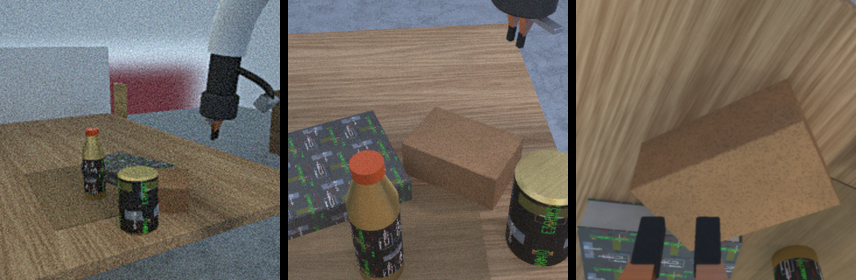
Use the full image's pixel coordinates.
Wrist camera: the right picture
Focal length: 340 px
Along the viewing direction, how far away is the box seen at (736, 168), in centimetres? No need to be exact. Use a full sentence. In camera coordinates, the box seen at (736, 168) has a depth of 22 cm.
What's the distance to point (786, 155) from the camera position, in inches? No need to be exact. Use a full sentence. The camera is separated from point (786, 155) by 9 in.
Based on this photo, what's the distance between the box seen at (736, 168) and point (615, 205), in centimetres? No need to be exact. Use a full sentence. The distance of the box seen at (736, 168) from point (615, 205) is about 15 cm.
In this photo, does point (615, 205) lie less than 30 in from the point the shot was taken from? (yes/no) Yes
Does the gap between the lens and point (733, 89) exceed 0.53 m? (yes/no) No
